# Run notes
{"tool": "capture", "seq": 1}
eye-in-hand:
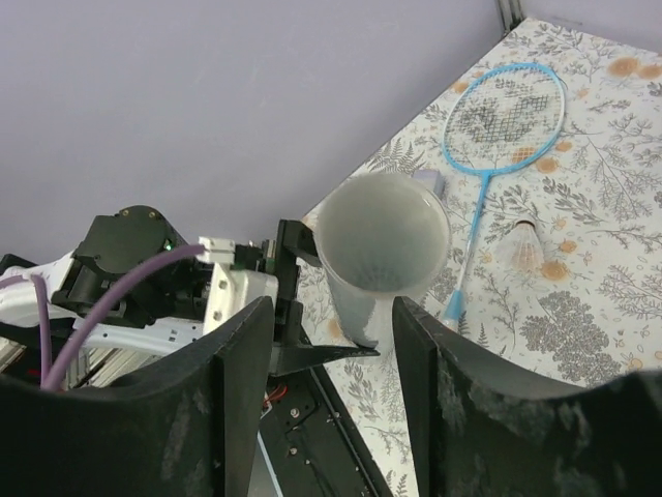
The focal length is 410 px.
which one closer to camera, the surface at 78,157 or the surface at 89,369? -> Looks like the surface at 78,157.
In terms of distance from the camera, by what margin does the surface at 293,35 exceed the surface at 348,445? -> About 95 mm further away.
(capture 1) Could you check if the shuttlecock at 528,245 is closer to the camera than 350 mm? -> No.
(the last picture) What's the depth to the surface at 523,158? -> The depth is 638 mm.
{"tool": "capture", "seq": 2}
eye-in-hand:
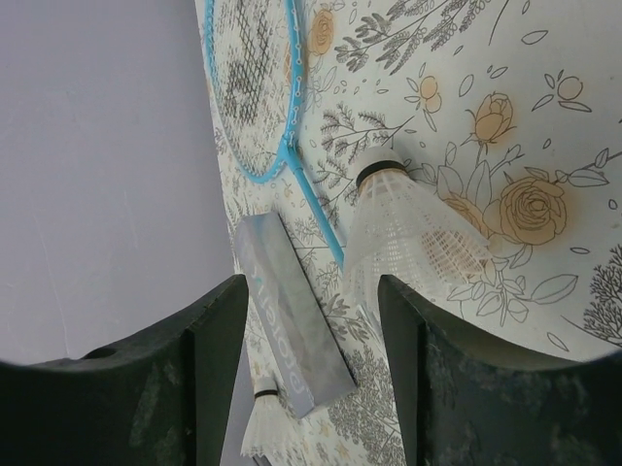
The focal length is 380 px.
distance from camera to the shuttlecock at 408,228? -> That's 161 mm.
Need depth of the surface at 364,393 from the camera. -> Depth: 272 mm.
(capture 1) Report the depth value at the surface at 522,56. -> That's 740 mm.
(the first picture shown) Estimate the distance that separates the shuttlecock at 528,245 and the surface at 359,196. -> About 447 mm apart.
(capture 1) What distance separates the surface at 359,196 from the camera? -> About 206 mm from the camera.
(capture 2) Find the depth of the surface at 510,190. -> 150 mm, roughly.
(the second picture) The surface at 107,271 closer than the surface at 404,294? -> No.
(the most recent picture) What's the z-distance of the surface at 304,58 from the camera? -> Close to 268 mm.
